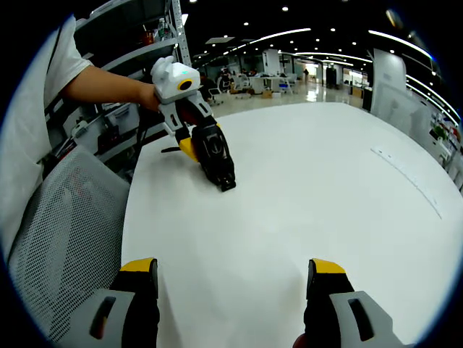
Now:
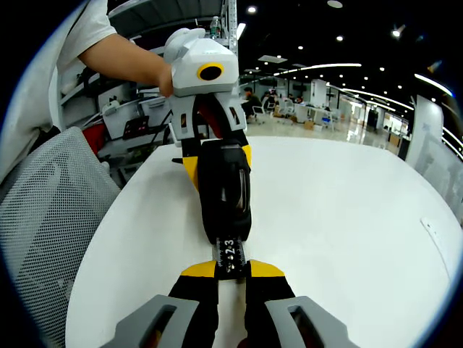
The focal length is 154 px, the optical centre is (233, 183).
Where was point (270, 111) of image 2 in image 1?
[227, 89]
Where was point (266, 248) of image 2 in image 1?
[248, 177]
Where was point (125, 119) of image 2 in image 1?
[96, 135]
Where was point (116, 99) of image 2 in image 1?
[83, 119]
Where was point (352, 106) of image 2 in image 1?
[308, 67]
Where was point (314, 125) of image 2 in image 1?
[272, 93]
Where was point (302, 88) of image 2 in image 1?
[254, 60]
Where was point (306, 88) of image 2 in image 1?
[258, 60]
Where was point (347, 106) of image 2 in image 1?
[303, 69]
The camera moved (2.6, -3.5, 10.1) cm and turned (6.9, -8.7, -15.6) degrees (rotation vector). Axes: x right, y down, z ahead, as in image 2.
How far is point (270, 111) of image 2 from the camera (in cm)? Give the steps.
Match in image 1: (227, 89)
Lens distortion: too large to triangulate
Estimated depth ≈ 460.9 cm
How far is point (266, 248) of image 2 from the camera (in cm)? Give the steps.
Match in image 1: (248, 177)
Lens distortion: too large to triangulate
Estimated depth ≈ 14.8 cm
